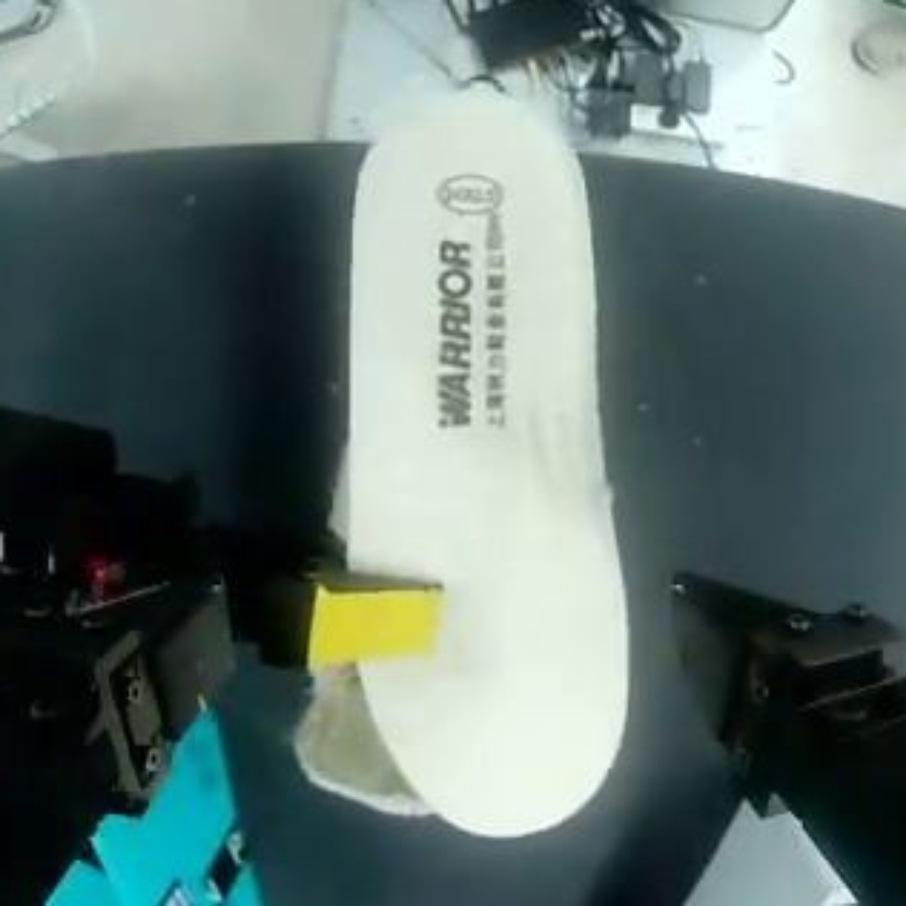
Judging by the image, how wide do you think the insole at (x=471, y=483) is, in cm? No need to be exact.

Approx. 7 centimeters

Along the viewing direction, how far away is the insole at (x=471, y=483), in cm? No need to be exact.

Approx. 16 centimeters

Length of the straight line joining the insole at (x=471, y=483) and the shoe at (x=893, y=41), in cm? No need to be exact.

Approx. 134 centimeters

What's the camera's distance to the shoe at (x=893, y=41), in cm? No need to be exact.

Approx. 84 centimeters

